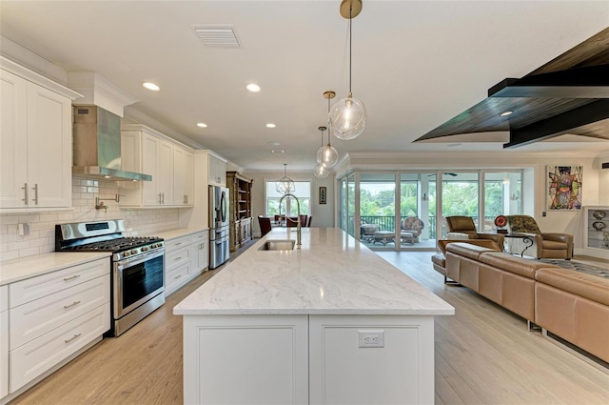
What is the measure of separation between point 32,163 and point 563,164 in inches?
382

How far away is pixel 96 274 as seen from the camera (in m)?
2.36

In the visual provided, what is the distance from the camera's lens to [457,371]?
202cm

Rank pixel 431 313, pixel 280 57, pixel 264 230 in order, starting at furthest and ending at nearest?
pixel 264 230, pixel 280 57, pixel 431 313

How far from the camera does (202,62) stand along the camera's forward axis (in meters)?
2.26

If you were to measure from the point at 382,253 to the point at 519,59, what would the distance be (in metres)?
5.34

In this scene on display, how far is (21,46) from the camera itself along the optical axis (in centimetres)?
207

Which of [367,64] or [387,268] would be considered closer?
[387,268]

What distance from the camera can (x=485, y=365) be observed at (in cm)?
210

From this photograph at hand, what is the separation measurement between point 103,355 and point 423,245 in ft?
22.9

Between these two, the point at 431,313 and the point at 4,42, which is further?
the point at 4,42

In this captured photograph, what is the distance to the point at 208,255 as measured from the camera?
502cm

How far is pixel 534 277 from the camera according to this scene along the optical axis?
247 centimetres

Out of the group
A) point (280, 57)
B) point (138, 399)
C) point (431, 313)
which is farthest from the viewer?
point (280, 57)

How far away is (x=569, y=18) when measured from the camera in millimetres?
1701

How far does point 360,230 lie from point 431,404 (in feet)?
18.7

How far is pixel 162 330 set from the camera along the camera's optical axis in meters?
2.73

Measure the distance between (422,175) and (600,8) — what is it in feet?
18.5

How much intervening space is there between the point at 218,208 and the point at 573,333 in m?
5.07

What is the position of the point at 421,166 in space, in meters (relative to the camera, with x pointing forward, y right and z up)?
(6.60, 3.03, 0.94)

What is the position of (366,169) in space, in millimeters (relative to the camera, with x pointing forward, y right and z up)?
(6754, 1658, 886)

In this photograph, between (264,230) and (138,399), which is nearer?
(138,399)

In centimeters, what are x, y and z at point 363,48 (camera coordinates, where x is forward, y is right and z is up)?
(205, 47, 124)
